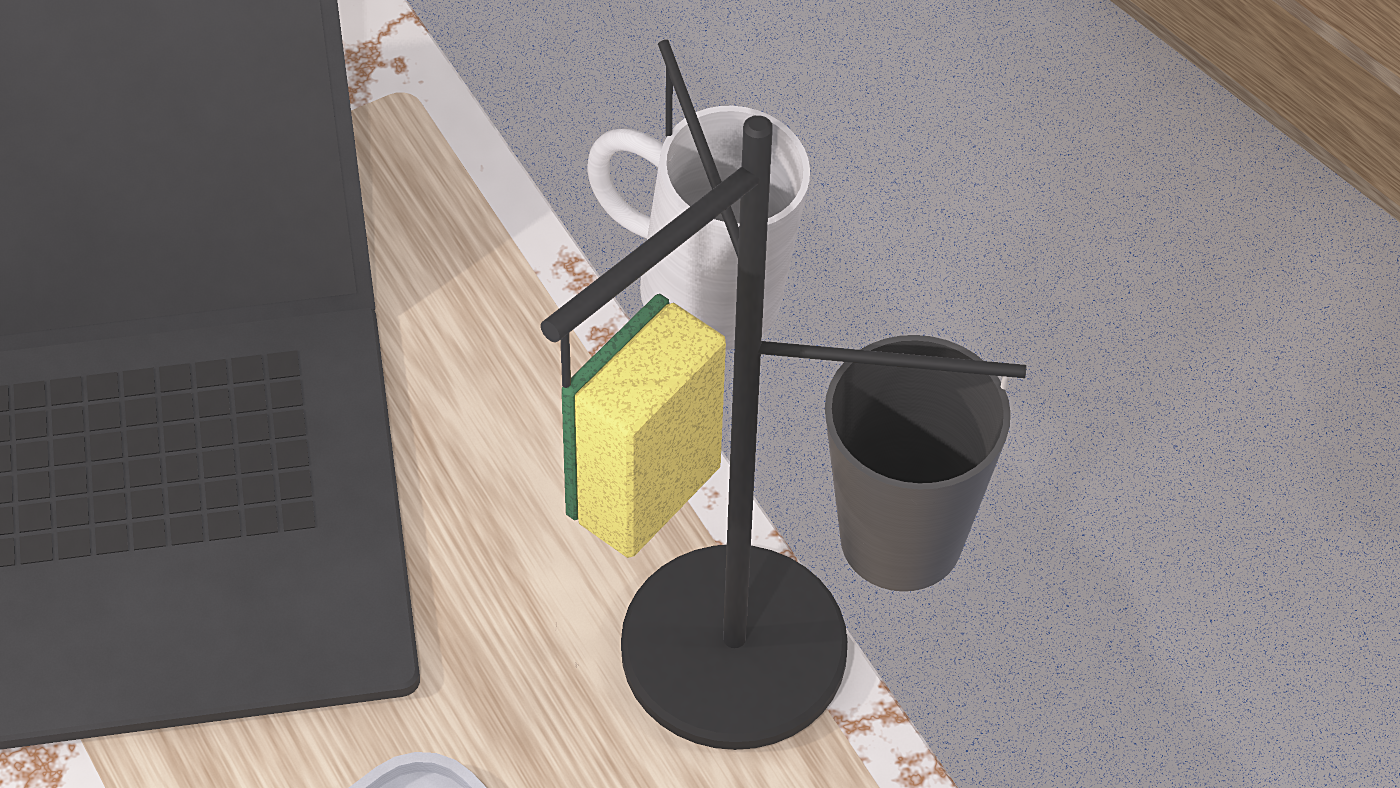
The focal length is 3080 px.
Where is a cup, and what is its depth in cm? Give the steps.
Position in the image: (911, 447)
Endpoints: (901, 590), (921, 369)
Span in the image = sqrt((921 - 901)^2 + (590 - 369)^2) = 222 px
Real span ≈ 10.1 cm
Depth = focal length * real span / span in the image = 3080 * 10.1 / 222 = 140.1 cm
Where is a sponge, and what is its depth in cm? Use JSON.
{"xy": [643, 425], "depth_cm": 118.7}
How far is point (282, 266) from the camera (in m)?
1.63
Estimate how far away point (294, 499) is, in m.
1.58
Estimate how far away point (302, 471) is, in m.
1.59
